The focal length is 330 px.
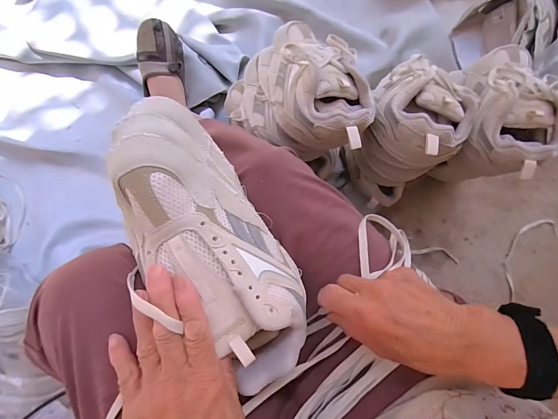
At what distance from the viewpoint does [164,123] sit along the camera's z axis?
0.968 feet

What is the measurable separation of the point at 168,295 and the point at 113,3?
0.767m

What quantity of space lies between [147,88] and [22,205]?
365 mm

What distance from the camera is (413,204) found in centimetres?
71.8

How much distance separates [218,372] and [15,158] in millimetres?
711

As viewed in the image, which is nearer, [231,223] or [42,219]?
[231,223]

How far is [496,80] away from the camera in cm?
47.1

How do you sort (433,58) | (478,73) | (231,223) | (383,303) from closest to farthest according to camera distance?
(383,303) < (231,223) < (478,73) < (433,58)

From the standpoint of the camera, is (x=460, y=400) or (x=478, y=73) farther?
(x=478, y=73)

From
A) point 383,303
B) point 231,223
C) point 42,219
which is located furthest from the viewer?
point 42,219

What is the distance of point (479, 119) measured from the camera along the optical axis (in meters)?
0.479

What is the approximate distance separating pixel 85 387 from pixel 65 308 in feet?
0.210

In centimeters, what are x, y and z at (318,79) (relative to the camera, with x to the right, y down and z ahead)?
(5.2, -16.7, 42.5)

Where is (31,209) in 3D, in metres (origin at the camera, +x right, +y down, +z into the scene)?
(-0.508, 0.001, 0.700)

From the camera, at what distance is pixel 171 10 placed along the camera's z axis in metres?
0.744

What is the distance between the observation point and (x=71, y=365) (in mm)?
268

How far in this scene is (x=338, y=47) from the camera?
0.461m

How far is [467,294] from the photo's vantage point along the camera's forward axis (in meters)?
0.694

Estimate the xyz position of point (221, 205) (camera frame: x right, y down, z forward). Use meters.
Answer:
(-0.050, -0.004, 0.290)

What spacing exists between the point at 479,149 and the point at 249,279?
415 mm

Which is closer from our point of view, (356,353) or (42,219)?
(356,353)

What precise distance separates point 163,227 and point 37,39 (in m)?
0.683

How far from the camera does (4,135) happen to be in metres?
0.676
